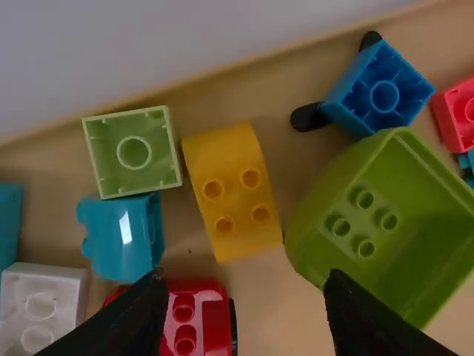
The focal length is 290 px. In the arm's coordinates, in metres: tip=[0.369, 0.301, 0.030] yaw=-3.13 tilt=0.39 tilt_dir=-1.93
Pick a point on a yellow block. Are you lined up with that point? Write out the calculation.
Yellow block: at (235, 192)
Spot straight below the gripper: (233, 252)
Offset right in the image ≈ 0.001 m
Offset up in the image ≈ 0.027 m
Image right, in the arm's axes = (cos(yaw), sin(yaw)) = (cos(-3.13), sin(-3.13)) = (-1.000, -0.012)
Image up, in the arm's axes = (-sin(yaw), cos(yaw)) = (0.012, -1.000)
Move = offset right × image right + offset up × image up = 0.001 × (-1.000, -0.012) + 0.027 × (0.012, -1.000) = (-0.001, -0.027) m
New position = tip + move = (0.369, 0.301) + (-0.001, -0.027) = (0.368, 0.274) m
Distance to move = √((-0.001)² + (-0.027)²) = 0.027 m
Lined up (within 0.02 m)? 0.027 ≥ 0.02, so no
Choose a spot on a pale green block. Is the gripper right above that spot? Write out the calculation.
Pale green block: at (133, 151)
Spot straight below the gripper: (233, 252)
Offset right in the image ≈ -0.040 m
Offset up in the image ≈ 0.044 m
Image right, in the arm's axes = (cos(yaw), sin(yaw)) = (cos(-3.13), sin(-3.13)) = (-1.000, -0.012)
Image up, in the arm's axes = (-sin(yaw), cos(yaw)) = (0.012, -1.000)
Move = offset right × image right + offset up × image up = -0.040 × (-1.000, -0.012) + 0.044 × (0.012, -1.000) = (0.041, -0.044) m
New position = tip + move = (0.369, 0.301) + (0.041, -0.044) = (0.410, 0.257) m
Distance to move = √(0.041² + (-0.044)²) = 0.060 m
Lined up (within 0.02 m)? 0.060 ≥ 0.02, so no
